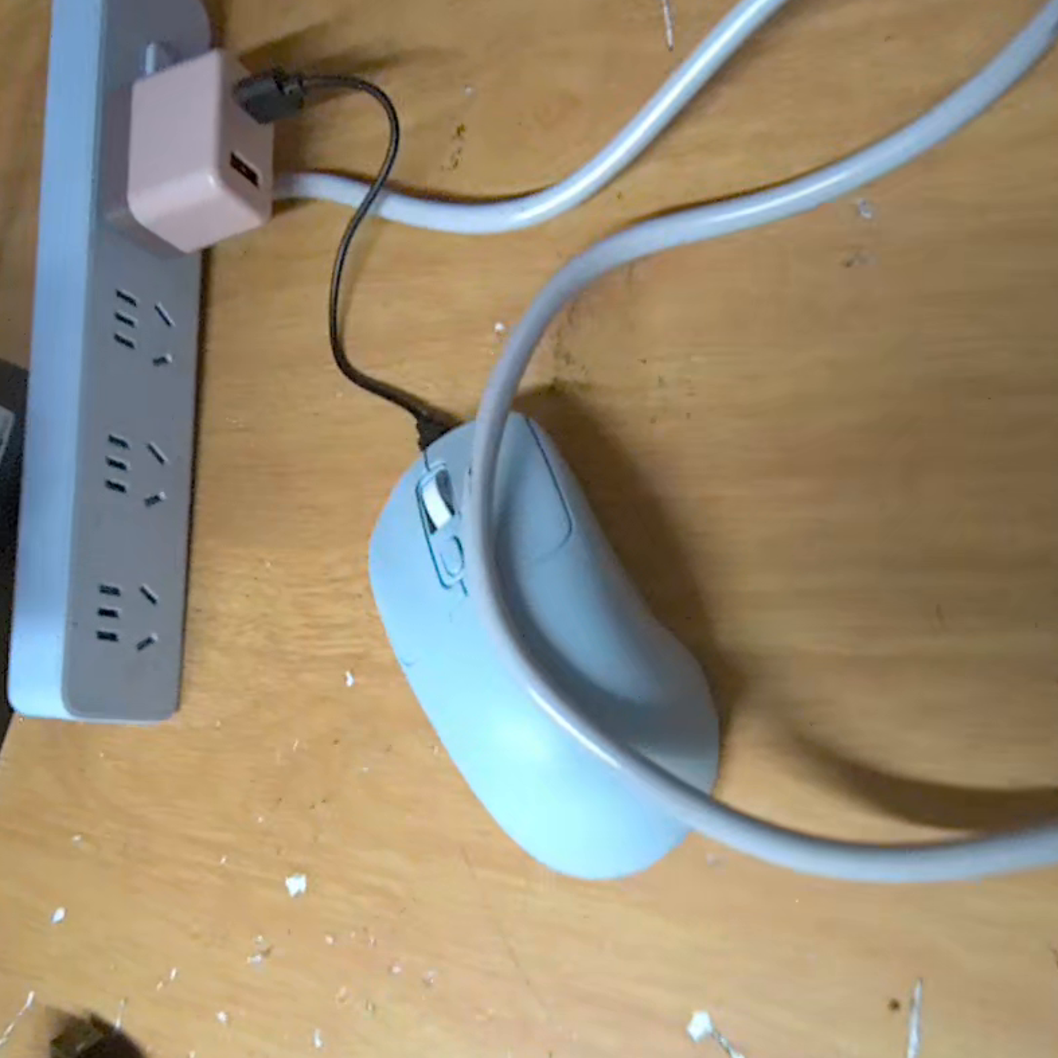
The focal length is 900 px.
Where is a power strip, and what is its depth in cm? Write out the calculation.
Location: (113, 348)
Edge pixels: (33, 319), (198, 330)
Size in pixels = √((198 - 33)² + (330 - 319)²) = 165 px
Actual size ≈ 4.9 cm
Distance = focal length · actual size / size in pixels = 900 · 4.9 / 165 = 26.7 cm
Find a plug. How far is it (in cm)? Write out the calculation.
Location: (194, 136)
Edge pixels: (128, 151), (272, 151)
Size in pixels = 272 - 128 = 144 px
Actual size ≈ 4.1 cm
Distance = focal length · actual size / size in pixels = 900 · 4.1 / 144 = 25.6 cm
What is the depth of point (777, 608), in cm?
20.3
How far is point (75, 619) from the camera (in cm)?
25.9
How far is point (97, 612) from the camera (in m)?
0.265
